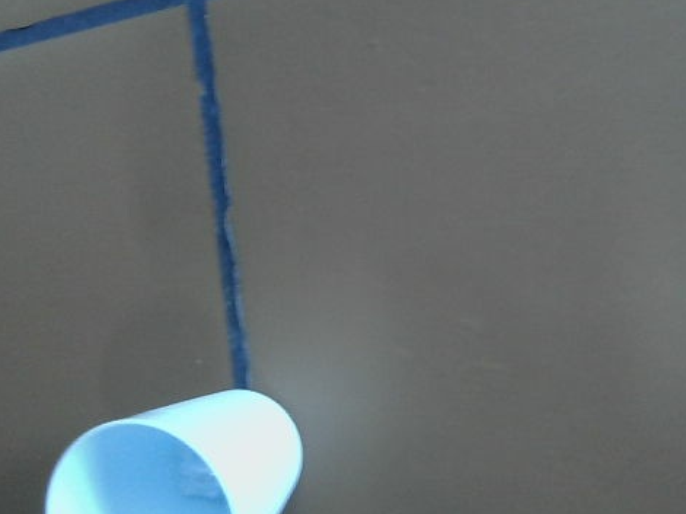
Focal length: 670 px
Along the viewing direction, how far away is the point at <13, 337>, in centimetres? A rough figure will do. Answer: ~35 cm
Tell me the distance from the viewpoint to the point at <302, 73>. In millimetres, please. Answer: ~293 mm
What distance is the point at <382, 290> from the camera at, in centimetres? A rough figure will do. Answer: ~29 cm
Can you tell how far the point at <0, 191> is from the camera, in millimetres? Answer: ~344 mm
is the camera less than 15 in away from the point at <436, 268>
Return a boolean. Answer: True
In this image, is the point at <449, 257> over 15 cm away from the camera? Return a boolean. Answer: True
